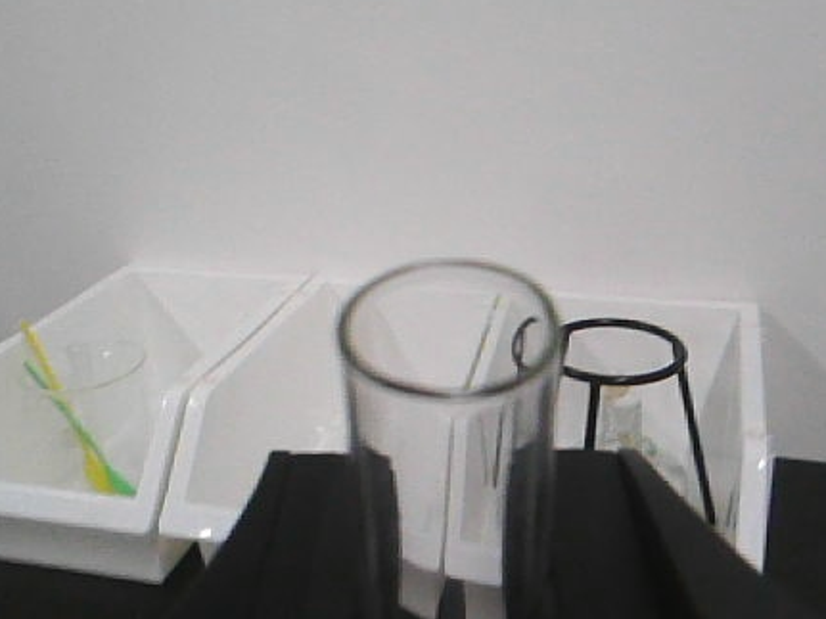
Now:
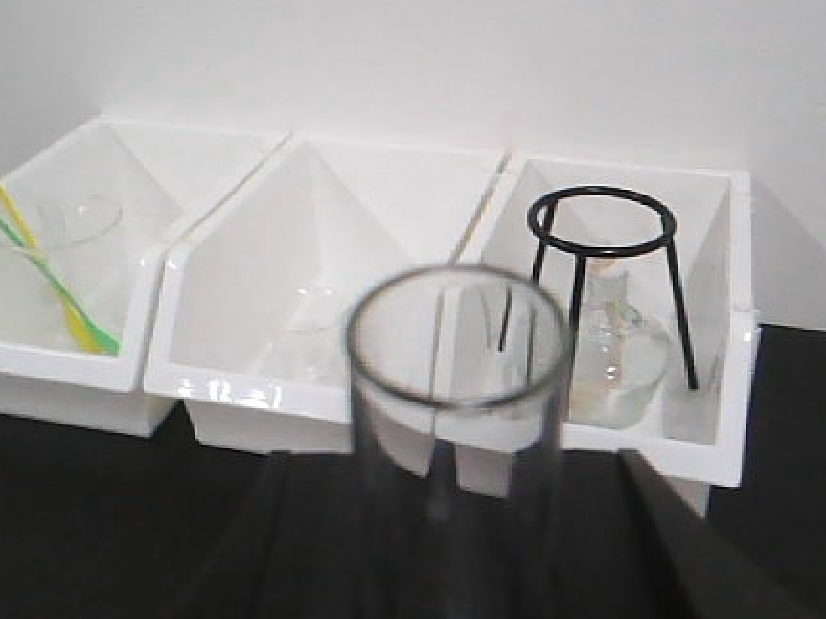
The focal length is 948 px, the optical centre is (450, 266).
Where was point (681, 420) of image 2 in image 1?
hidden
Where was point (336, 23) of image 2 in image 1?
[353, 173]
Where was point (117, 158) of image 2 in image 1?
[142, 304]
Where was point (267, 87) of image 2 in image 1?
[287, 233]
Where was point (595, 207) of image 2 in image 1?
[607, 341]
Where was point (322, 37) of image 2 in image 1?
[340, 186]
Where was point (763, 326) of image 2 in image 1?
[779, 459]
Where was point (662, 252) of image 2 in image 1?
[674, 380]
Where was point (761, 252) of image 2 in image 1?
[774, 384]
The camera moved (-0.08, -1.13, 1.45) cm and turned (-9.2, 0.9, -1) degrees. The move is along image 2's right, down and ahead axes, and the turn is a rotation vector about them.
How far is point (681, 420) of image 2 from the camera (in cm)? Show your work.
Same point in image 1: hidden, so can't triangulate
Depth ≈ 56.7 cm
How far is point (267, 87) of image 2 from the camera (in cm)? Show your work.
Same point in image 1: (287, 233)
Lens distortion: small
With the camera's turn undone = (287, 233) rotated by (9.2, -0.9, 1) degrees = (270, 75)
Shift in y = 75 - 87 = -12 px
Pixels from centre = 75 - 266 = -191 px
Depth = (focal length * move down - pixels from centre * move ahead) / shift = (948 * (-1.13) - (-191) * 1.45) / (-12) = (-1071.24 - (-276.95)) / (-12) = -794.29 / (-12) = 66.2 cm
